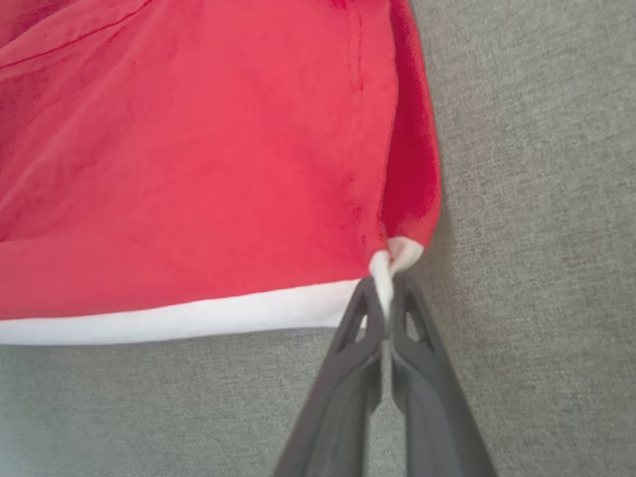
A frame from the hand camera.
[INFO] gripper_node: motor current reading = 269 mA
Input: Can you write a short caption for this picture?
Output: A gripper reaches for the edge of a red and white garment.
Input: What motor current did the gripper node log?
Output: The gripper node logged a motor current of 269 mA.
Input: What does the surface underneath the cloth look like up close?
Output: It is grey with a fine, speckled, woven-looking texture.
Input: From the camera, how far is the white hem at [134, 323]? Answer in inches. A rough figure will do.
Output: Its depth is about 7 in.
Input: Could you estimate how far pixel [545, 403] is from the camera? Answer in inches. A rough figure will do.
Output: Around 4 in.
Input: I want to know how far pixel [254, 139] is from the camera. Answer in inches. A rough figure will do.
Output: It's 7 in away.
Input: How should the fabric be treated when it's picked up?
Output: Pinch an edge and lift gently.
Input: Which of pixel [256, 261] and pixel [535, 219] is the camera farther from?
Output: It would be pixel [256, 261].
